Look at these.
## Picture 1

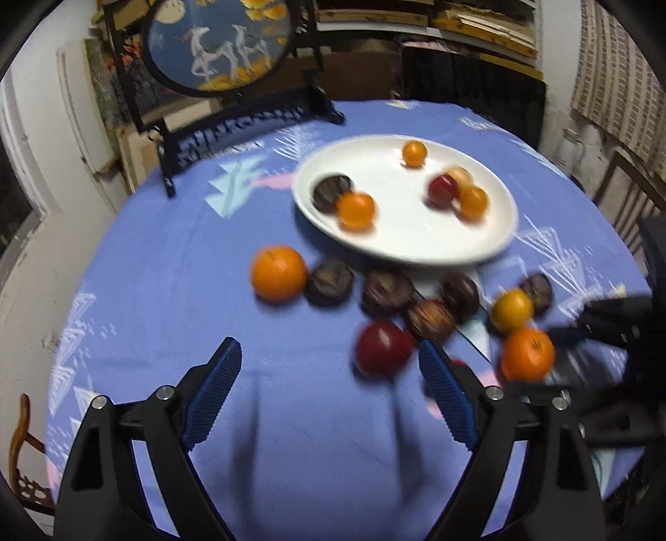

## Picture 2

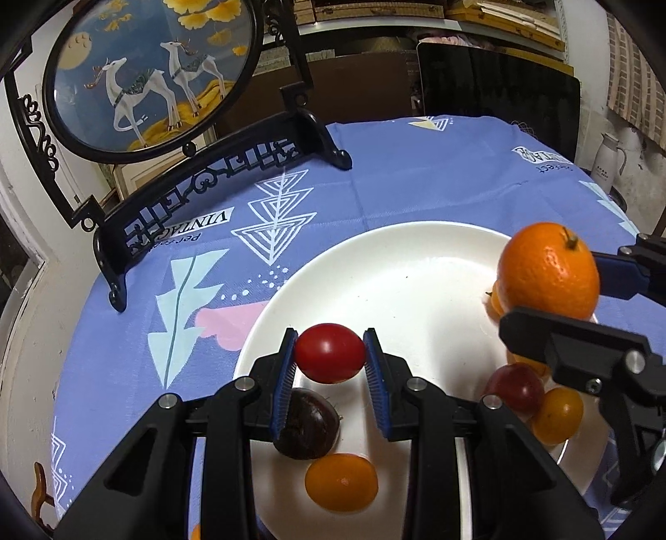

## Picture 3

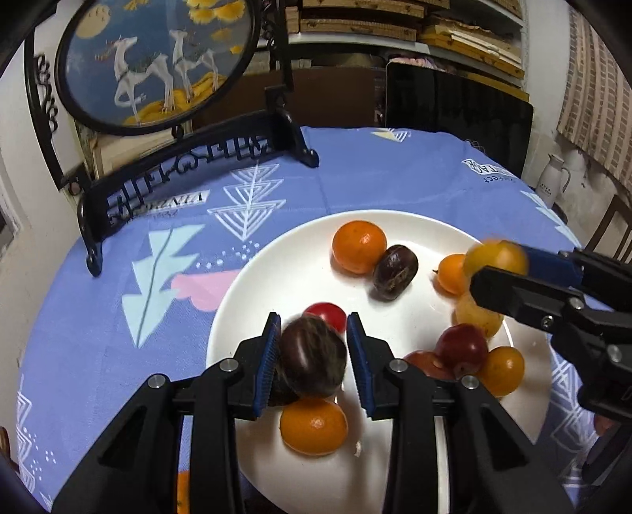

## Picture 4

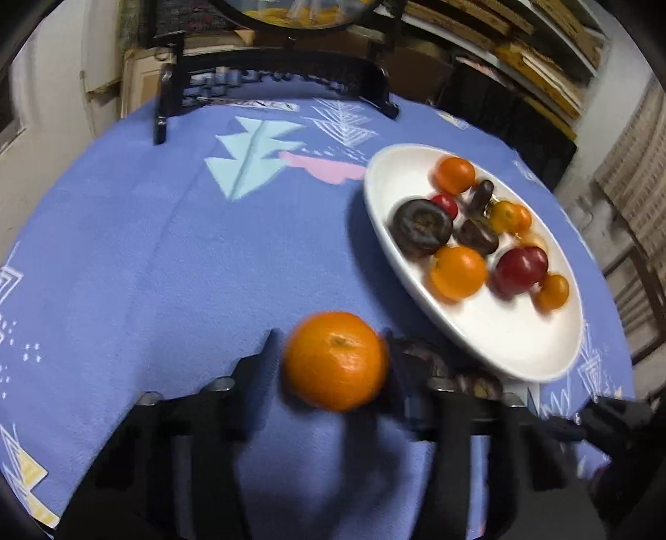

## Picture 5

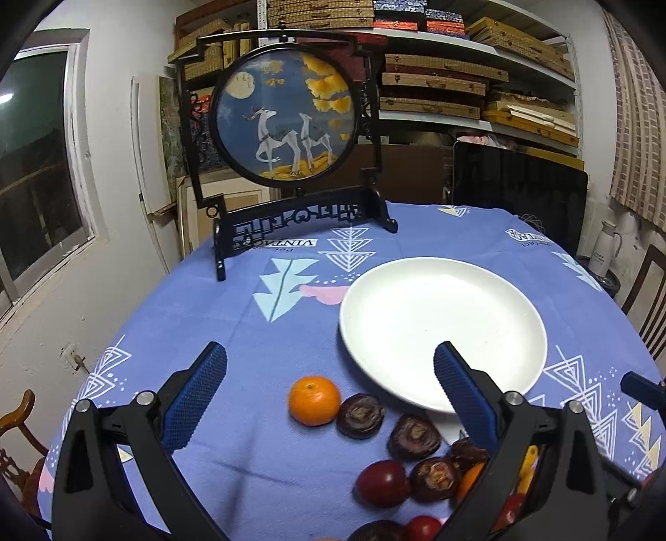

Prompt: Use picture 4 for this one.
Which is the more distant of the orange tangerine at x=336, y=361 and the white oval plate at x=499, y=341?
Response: the white oval plate

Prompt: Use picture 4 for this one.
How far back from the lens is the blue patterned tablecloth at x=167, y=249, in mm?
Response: 146 millimeters

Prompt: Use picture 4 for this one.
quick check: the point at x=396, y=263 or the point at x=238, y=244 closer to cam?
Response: the point at x=396, y=263

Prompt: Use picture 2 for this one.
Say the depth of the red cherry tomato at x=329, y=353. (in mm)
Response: 101 millimeters

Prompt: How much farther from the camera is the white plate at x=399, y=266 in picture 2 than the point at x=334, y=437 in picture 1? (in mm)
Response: 56 millimeters

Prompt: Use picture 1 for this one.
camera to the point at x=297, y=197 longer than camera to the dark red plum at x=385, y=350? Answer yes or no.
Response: yes

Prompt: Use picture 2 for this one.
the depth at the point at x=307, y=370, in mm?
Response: 104 millimeters

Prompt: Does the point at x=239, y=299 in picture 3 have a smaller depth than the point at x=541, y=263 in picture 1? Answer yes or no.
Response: yes

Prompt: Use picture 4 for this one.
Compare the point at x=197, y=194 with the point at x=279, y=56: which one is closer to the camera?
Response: the point at x=197, y=194

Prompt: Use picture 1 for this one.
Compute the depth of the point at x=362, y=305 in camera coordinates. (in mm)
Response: 203 millimeters

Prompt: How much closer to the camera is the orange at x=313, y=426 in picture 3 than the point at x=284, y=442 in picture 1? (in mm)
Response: 40 millimeters

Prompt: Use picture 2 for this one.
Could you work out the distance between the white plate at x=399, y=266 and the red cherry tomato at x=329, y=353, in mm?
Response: 116 millimeters

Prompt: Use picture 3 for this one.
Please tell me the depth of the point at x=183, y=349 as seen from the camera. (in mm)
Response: 168 millimeters

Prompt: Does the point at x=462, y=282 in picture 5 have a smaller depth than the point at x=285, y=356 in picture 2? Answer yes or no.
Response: no

